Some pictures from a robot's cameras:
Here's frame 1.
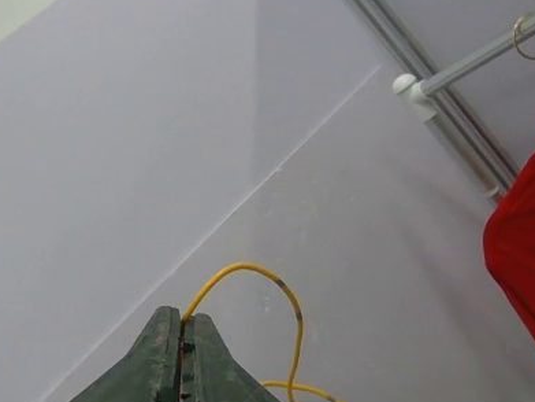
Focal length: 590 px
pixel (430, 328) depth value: 89.4 cm
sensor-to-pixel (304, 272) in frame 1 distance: 82.3 cm
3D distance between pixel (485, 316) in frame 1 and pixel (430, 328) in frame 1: 10.8 cm
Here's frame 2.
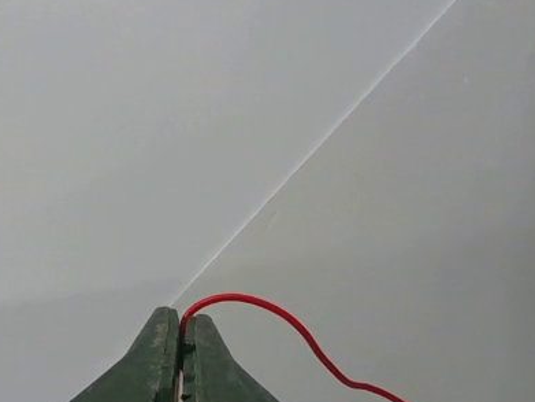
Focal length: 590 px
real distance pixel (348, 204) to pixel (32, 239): 31.1 cm
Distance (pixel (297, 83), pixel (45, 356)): 37.0 cm
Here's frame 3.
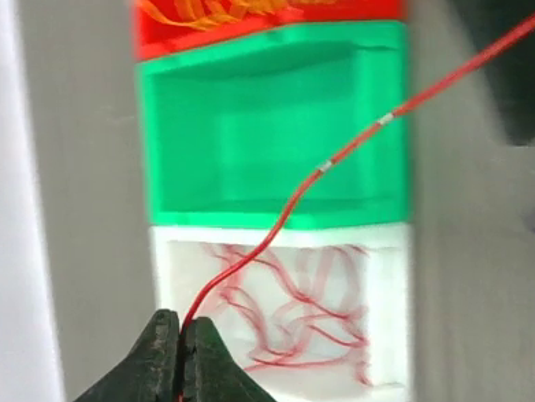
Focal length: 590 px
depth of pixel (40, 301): 69.3 cm
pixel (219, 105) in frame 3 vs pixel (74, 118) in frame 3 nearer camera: pixel (219, 105) in frame 3
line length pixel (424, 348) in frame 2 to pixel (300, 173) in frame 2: 21.4 cm
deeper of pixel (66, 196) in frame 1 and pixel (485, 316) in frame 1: pixel (485, 316) in frame 1
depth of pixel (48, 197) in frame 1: 69.1 cm
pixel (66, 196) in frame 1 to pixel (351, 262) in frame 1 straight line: 40.6 cm
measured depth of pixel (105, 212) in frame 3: 60.3 cm
